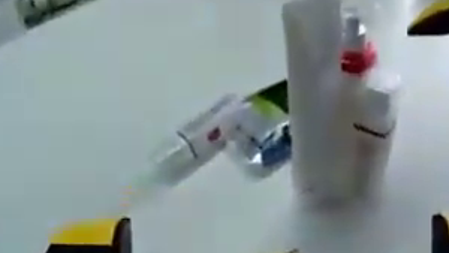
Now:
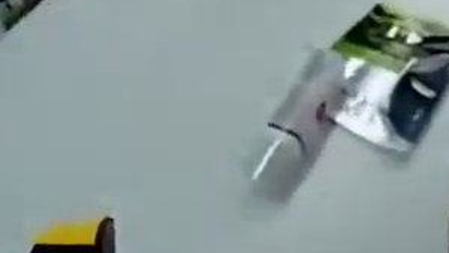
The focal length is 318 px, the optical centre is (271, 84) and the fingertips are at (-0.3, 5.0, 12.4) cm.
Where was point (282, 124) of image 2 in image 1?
[186, 136]
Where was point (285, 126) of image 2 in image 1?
[187, 137]
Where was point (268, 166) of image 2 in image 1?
[167, 160]
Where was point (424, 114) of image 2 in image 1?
[285, 152]
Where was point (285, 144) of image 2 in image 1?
[183, 149]
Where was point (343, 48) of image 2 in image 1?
[253, 100]
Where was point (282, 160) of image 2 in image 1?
[178, 159]
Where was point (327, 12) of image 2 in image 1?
[267, 69]
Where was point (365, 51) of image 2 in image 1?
[268, 105]
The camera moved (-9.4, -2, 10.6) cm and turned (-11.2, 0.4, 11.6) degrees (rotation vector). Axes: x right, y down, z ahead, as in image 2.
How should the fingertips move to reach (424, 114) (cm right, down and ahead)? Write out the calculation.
Same point in image 1: (285, 152)
Lens distortion: too large to triangulate
Depth by eye ≈ 22.1 cm
Right of the camera ≈ 11.6 cm
Down from the camera ≈ 2.3 cm
Offset = (right, down, depth) - fingertips = (11.6, 2.3, 22.1) - (-0.3, 5.0, 12.4) = (11.9, -2.7, 9.7) cm
Between the fingers? no
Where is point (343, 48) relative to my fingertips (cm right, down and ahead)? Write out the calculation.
Same point in image 1: (253, 100)
Lens distortion: small
Corrected for the turn = (253, 100) rotated by (11.2, -0.4, -11.6) degrees = (248, 41)
Parallax in x = 248 - 343 = -95 px
Pixels from centre = 248 - 271 = -23 px
Depth = (focal length * move right - pixels from centre * move ahead) / parallax = (318 * (-9.4) - (-23) * 10.6) / (-95) = (-2989.2 - (-243.8)) / (-95) = -2745.4 / (-95) = 28.9 cm
Right of the camera ≈ 6.7 cm
Down from the camera ≈ -3.3 cm
Offset = (right, down, depth) - fingertips = (6.7, -3.3, 28.9) - (-0.3, 5.0, 12.4) = (7.0, -8.3, 16.5) cm
Between the fingers? no
